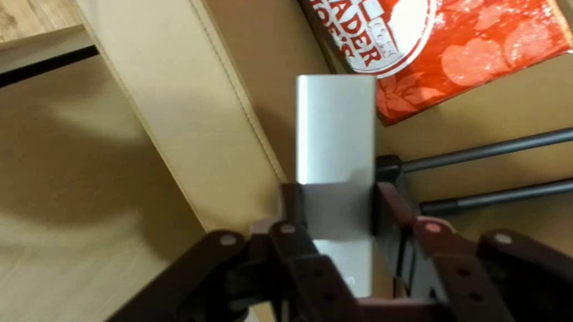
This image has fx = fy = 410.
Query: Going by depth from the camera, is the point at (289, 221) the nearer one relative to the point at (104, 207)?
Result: Yep.
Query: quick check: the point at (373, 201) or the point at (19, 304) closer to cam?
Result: point at (373, 201)
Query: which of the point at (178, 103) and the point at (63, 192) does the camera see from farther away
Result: point at (63, 192)
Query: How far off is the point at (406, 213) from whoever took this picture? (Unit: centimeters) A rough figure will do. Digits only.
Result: 14
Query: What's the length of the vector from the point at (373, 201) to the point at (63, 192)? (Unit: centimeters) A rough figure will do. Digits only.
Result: 71
